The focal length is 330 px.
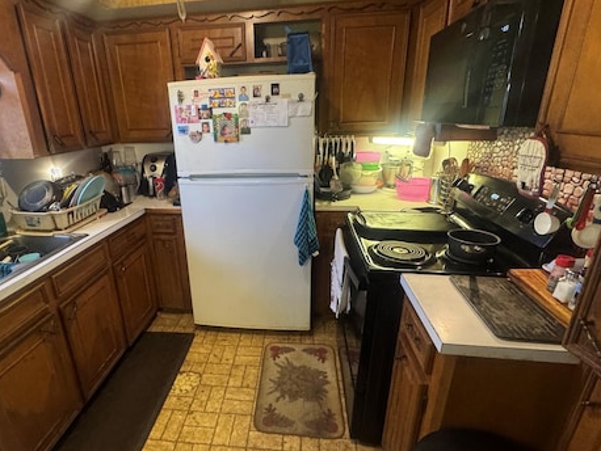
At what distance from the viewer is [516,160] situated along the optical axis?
1.59 meters

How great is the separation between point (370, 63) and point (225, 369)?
7.39 ft

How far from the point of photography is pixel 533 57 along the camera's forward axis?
114 centimetres

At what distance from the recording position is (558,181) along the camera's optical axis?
137cm

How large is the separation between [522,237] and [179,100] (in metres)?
1.84

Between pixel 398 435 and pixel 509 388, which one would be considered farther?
pixel 398 435

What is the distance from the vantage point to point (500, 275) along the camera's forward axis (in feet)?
4.35

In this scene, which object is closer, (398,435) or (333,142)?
(398,435)

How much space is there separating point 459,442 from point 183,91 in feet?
6.73

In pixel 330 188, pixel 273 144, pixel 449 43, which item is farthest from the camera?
pixel 330 188

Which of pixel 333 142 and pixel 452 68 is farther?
pixel 333 142

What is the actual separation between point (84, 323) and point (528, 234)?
80.7 inches

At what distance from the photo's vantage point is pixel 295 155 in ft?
6.67

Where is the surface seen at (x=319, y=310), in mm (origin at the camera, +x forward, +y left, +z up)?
(2549, -119, -640)

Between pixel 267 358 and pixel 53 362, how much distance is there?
1.23 metres

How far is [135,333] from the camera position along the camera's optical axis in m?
2.19

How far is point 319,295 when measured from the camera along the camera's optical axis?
2485mm

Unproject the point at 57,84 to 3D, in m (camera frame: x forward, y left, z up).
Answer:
(1.89, 1.51, 0.87)

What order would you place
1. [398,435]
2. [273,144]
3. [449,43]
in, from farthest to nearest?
[273,144]
[449,43]
[398,435]

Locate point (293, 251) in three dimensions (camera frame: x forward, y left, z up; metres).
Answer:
(2.21, 0.07, -0.17)

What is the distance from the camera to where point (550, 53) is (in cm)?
113

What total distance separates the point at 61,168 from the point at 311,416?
2.30m

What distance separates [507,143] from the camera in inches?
66.7
